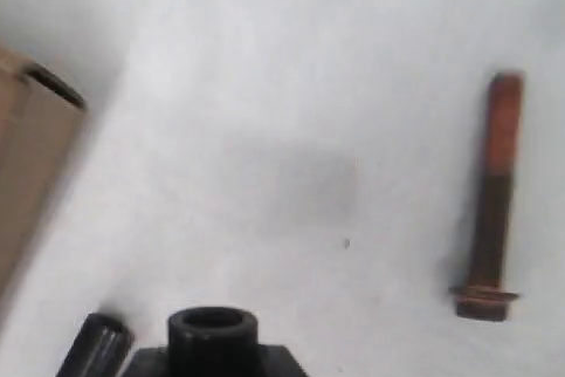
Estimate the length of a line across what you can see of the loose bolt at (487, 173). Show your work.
Real span ≈ 8.6 cm
Edges: (484, 319), (490, 81)
Span in the image = √((490 - 484)² + (319 - 81)²) = 238 px
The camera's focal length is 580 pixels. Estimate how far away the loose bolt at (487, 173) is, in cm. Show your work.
Depth = focal length × real span / span in the image = 580 × 8.6 / 238 = 21.0 cm
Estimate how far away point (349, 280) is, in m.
0.220
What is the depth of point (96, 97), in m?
0.218
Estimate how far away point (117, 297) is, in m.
0.225
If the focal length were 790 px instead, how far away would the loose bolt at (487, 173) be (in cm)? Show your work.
Depth = focal length × real span / span in the image = 790 × 8.6 / 238 = 28.5 cm
